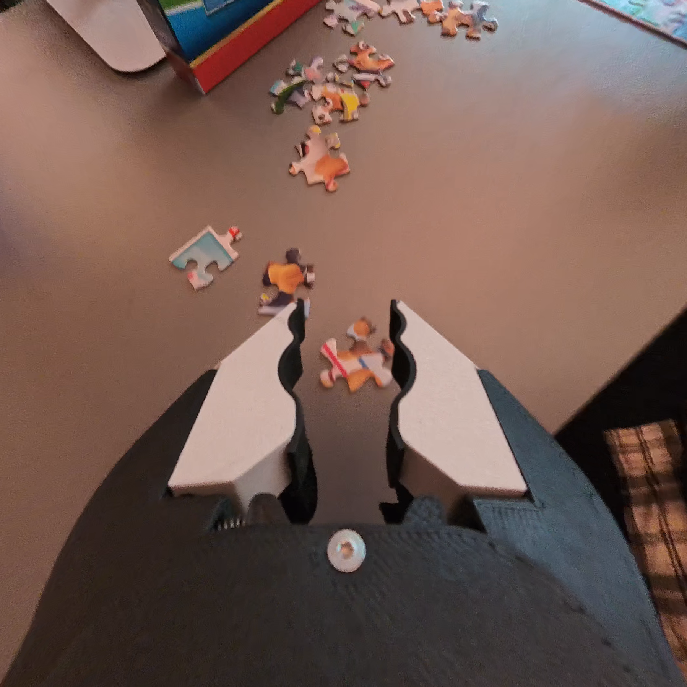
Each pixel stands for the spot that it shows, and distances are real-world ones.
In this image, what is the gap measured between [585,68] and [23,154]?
44.8cm

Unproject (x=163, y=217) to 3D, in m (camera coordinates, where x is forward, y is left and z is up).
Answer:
(0.227, 0.133, 0.093)

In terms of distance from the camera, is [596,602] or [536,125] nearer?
[596,602]

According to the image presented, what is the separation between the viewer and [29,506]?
18.8 centimetres

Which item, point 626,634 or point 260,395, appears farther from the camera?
point 260,395

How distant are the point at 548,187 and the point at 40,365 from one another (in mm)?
365

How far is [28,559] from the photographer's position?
0.181 meters

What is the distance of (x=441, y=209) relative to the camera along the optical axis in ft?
0.697

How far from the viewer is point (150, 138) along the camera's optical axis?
24.4 cm

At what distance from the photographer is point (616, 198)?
8.04 inches

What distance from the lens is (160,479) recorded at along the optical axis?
6.5cm

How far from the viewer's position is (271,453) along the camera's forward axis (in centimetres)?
6.9

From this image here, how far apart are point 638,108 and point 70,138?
0.438 meters

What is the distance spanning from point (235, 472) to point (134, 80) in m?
0.351

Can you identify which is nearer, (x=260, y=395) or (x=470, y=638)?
(x=470, y=638)

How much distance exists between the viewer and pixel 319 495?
178 mm

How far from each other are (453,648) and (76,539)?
0.063 meters

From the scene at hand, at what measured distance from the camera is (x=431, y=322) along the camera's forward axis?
19.6 cm

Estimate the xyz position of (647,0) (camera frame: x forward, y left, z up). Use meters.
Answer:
(0.238, -0.246, 0.277)

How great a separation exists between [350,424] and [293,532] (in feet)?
0.444

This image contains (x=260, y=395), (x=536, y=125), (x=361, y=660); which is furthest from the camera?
(x=536, y=125)

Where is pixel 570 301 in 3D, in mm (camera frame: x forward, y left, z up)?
(192, -144, 27)

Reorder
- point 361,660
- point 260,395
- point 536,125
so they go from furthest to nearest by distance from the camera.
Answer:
point 536,125 > point 260,395 > point 361,660
